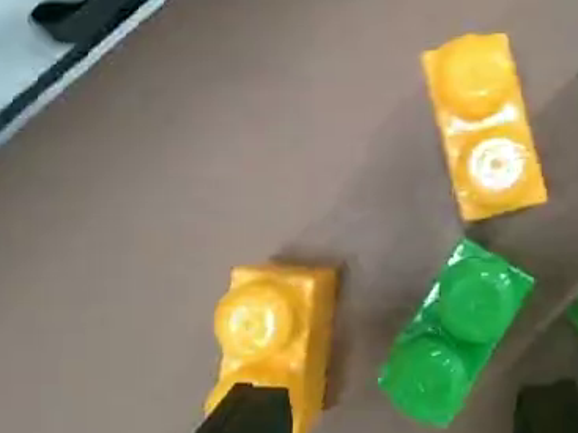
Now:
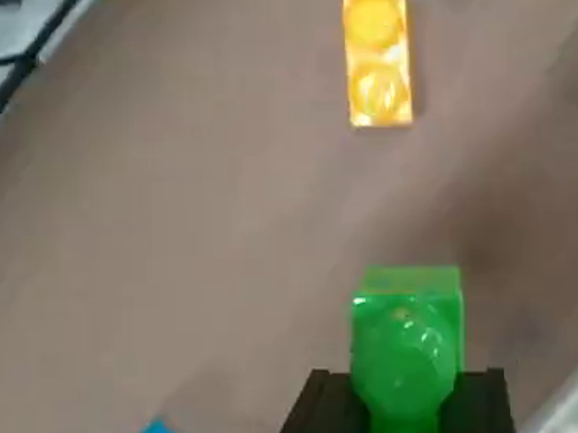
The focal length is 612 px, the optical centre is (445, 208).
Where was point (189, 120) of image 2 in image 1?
[37, 356]
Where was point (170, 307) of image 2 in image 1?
out of view
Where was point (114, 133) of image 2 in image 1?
out of view
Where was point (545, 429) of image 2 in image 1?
out of view
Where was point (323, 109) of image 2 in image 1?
[206, 375]
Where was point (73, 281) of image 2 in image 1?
out of view
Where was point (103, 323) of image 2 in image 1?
out of view
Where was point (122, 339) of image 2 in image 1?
out of view
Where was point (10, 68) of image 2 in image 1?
out of view
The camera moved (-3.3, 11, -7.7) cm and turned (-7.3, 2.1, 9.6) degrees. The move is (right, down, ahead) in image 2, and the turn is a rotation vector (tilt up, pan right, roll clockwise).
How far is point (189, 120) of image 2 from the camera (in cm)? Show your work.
In image 1: (37, 356)
Lens distortion: small
Without the rotation = (37, 356) rotated by (7.3, -2.1, -9.6) degrees = (41, 345)
Parallax in y = 345 - 120 = 225 px
Pixels from centre = 345 - 208 = 137 px
Depth = (focal length * move down - pixels from centre * move ahead) / parallax = (612 * 11 - 137 * (-7.7)) / 225 = (6732 - (-1054.9)) / 225 = 7786.9 / 225 = 34.6 cm
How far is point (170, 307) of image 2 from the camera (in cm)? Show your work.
In image 1: out of view, so can't triangulate
Depth ~ 35.3 cm
